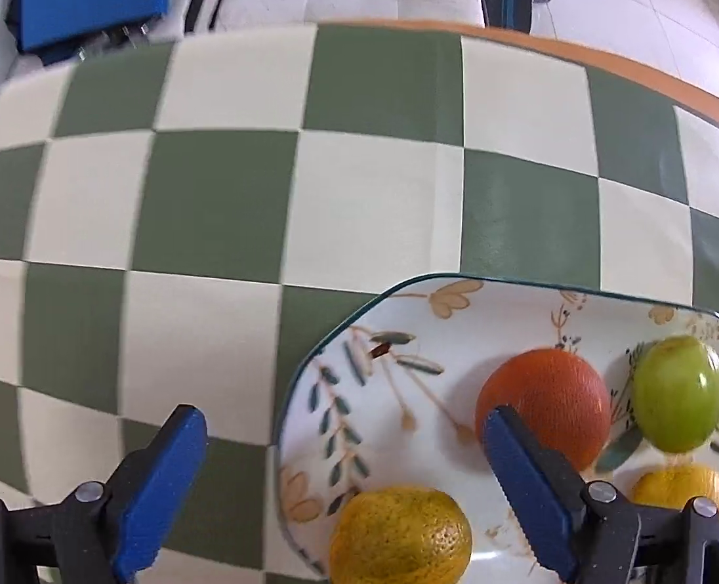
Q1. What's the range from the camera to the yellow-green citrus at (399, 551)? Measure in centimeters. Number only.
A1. 11.3

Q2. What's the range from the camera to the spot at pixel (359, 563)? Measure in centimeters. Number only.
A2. 11.6

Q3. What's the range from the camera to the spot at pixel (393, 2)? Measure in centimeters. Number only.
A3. 50.8

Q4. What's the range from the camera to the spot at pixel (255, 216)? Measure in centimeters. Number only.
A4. 18.1

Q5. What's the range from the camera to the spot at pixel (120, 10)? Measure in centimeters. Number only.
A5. 44.7

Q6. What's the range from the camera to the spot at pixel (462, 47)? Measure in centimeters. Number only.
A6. 18.9

